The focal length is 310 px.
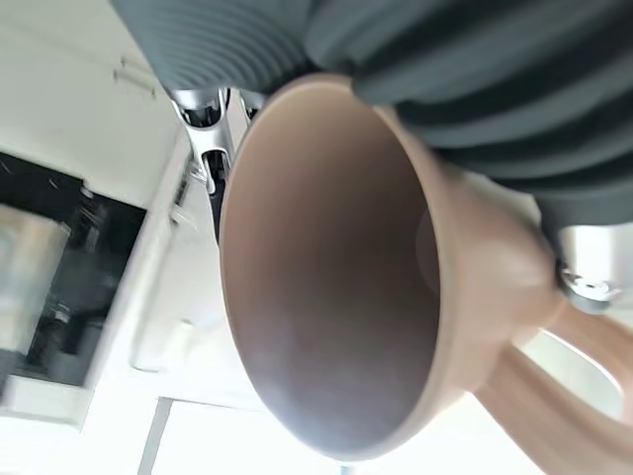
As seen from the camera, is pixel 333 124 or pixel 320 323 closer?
pixel 333 124

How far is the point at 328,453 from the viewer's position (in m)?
0.081

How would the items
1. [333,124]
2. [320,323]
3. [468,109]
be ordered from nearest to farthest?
[468,109] < [333,124] < [320,323]

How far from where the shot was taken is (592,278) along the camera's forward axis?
73mm

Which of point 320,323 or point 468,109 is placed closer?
point 468,109

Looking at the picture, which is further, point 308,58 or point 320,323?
point 320,323

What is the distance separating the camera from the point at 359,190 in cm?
11.8

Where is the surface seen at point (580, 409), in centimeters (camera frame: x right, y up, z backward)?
(5.4, -3.2, -6.5)

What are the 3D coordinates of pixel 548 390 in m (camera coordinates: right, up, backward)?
(0.049, -0.029, -0.067)

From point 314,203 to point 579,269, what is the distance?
81 millimetres

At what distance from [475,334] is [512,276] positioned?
0.017 m

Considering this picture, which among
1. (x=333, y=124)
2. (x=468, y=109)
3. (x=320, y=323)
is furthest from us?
(x=320, y=323)

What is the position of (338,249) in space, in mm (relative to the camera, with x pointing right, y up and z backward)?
(6, 2, -129)

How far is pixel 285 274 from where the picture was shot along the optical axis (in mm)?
122

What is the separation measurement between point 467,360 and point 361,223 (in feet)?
0.248

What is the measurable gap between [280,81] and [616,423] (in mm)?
104

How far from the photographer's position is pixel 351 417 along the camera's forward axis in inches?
3.58

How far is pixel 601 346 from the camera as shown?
87mm

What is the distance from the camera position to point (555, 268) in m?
0.080

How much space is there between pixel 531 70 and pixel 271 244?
9.1cm

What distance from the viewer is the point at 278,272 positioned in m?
0.120

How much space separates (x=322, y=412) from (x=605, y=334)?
8.4 cm

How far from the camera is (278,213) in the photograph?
0.373 feet
